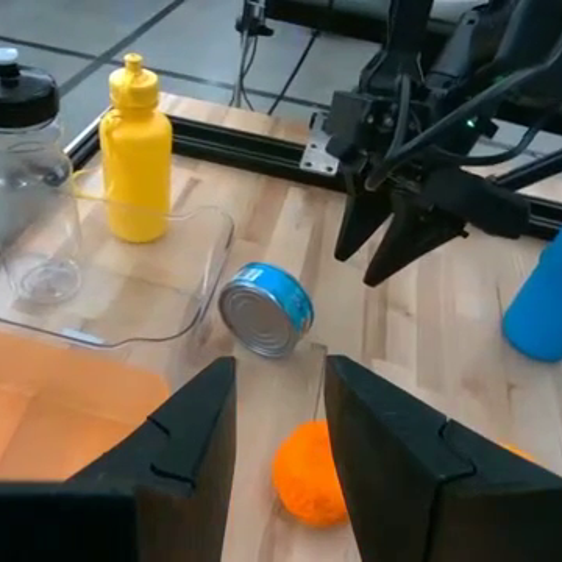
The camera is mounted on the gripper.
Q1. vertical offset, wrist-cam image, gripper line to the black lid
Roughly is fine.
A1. Up 6 cm

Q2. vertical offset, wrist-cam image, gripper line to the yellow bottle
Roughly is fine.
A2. Up 3 cm

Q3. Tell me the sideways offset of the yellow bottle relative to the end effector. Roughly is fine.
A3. Left 11 cm

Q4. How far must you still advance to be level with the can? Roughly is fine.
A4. 31 cm

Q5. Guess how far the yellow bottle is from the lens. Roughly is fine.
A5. 49 cm

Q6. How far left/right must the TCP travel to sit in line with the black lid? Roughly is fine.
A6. Left 18 cm

